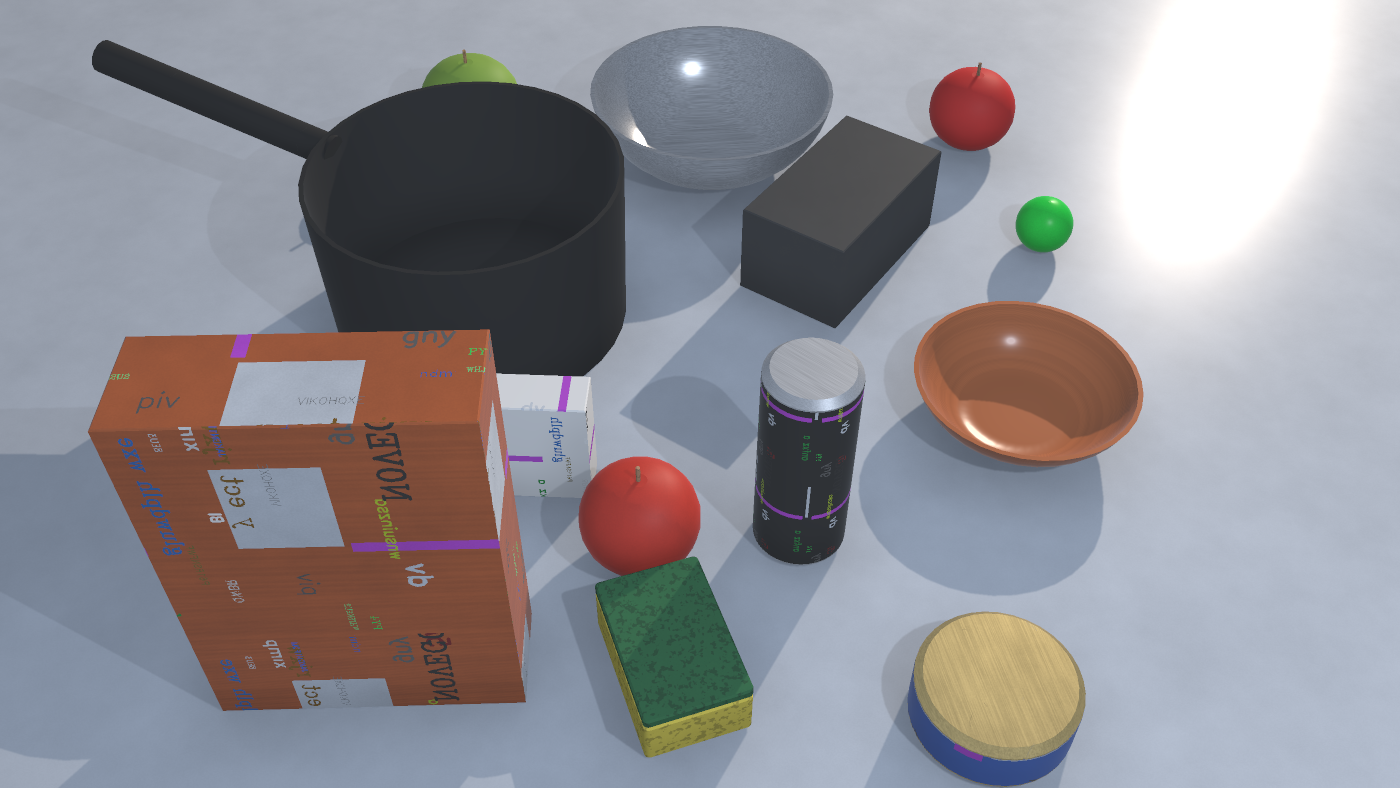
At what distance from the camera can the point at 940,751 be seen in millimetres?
647

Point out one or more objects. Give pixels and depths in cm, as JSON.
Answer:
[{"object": "bowl", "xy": [1027, 383], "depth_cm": 84.1}, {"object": "ball", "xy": [1044, 224], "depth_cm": 91.1}]

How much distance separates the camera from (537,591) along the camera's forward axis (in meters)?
0.730

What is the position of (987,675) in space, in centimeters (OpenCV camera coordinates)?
(14.3, 14.0, 65.4)

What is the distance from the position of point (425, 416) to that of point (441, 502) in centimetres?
5.0

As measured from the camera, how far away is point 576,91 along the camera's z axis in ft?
3.547

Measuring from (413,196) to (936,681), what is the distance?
505 mm

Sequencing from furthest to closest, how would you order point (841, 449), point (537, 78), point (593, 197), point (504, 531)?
point (537, 78) > point (593, 197) > point (841, 449) > point (504, 531)

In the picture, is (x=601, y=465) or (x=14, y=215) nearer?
(x=601, y=465)

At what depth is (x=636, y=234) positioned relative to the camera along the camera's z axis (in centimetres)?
95.1

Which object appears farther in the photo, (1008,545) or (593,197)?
(593,197)

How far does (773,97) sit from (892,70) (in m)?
0.131

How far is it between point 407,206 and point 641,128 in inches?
8.00

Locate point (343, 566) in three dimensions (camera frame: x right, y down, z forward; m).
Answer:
(-0.161, 0.078, 0.593)

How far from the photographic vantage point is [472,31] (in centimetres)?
114.6

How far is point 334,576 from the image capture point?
1.961 ft

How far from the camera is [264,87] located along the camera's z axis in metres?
1.082

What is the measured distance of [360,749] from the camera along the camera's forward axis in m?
0.662
